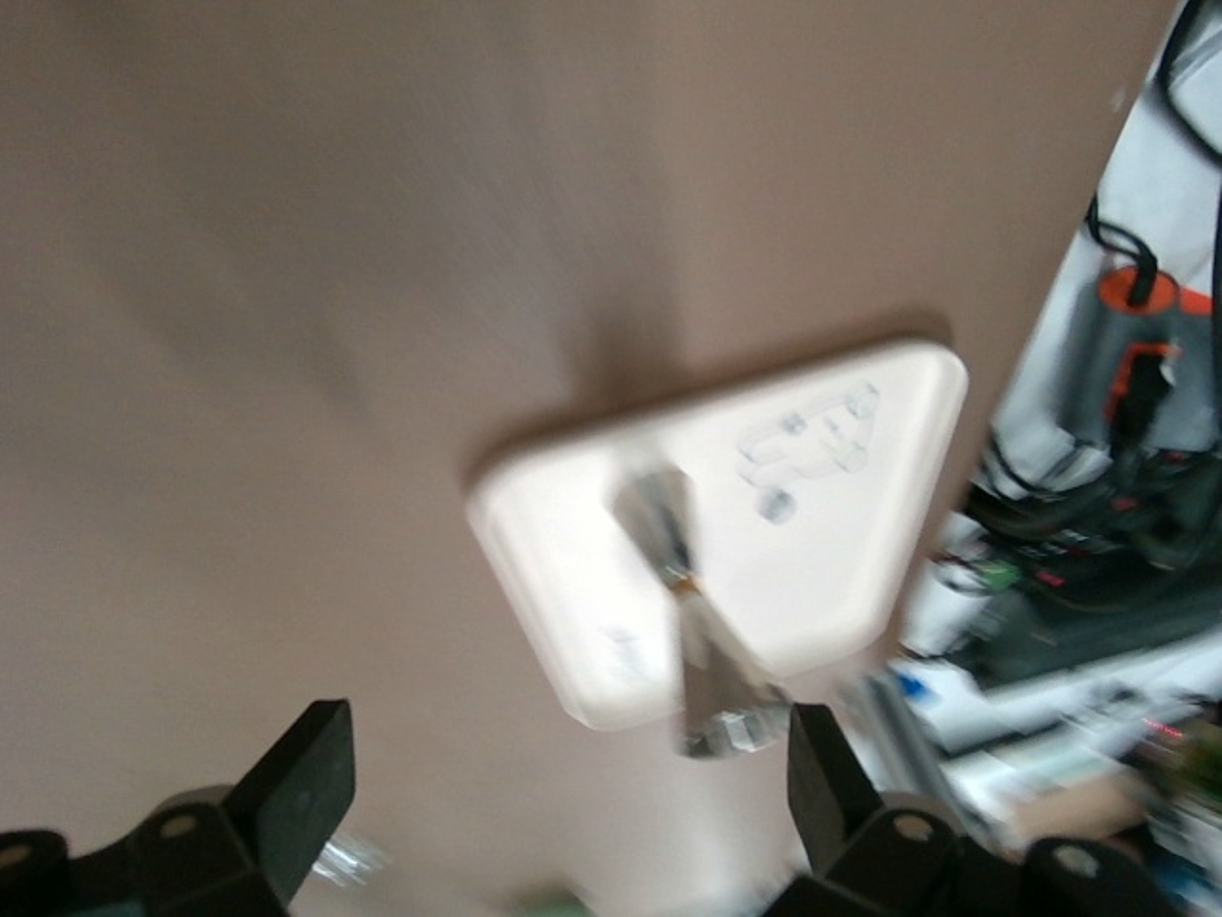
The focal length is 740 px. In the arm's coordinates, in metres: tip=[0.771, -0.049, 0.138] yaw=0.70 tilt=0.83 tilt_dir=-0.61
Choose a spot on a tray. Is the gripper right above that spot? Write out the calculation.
Tray: at (867, 553)
Where the gripper would land: (468, 338)
Error right in the picture ~ 0.209 m
Error up in the picture ~ -0.222 m
Picture right, in the arm's axes = (cos(yaw), sin(yaw)) = (cos(0.70), sin(0.70)) = (0.765, 0.644)
Picture up, in the arm's axes = (-sin(yaw), cos(yaw)) = (-0.644, 0.765)
Move = error right * picture right + error up * picture up = 0.209 * (0.765, 0.644) + (-0.222) * (-0.644, 0.765) = (0.303, -0.035) m
New position = tip + move = (0.771, -0.049) + (0.303, -0.035) = (1.074, -0.084) m
Length of the move = sqrt(0.303**2 + (-0.035)**2) = 0.305 m
Lined up (within 0.02 m)? 0.305 >= 0.02, so no
